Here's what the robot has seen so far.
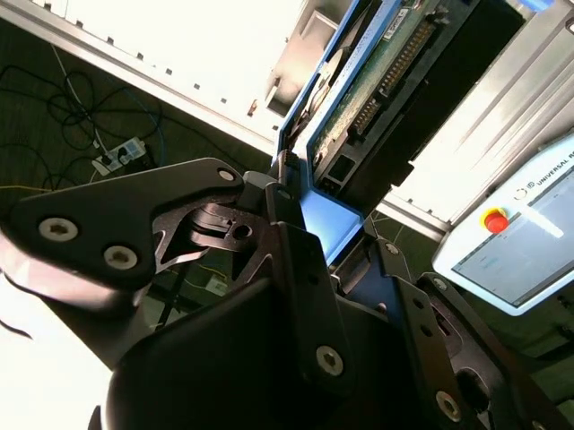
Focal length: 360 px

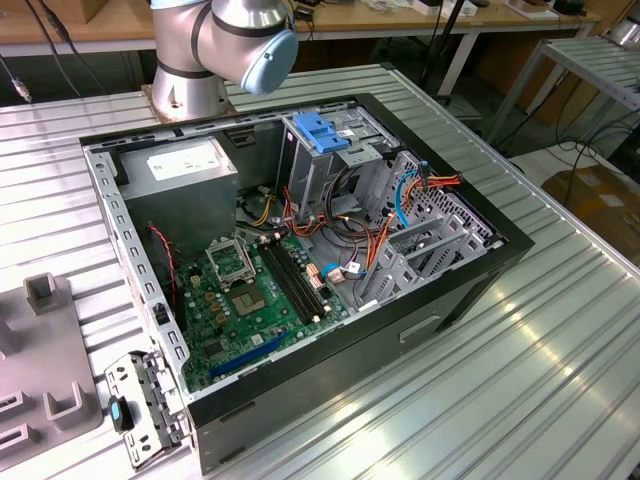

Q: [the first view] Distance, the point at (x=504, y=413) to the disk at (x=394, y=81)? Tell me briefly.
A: 3.9 inches or so.
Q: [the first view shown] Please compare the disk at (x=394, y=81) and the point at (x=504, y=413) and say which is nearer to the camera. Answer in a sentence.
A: The point at (x=504, y=413) is closer.
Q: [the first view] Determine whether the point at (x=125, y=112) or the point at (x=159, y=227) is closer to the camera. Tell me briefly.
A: The point at (x=159, y=227), I think.
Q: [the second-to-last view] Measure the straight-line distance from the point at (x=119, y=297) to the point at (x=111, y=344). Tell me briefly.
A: Best guess: 0.3 inches.
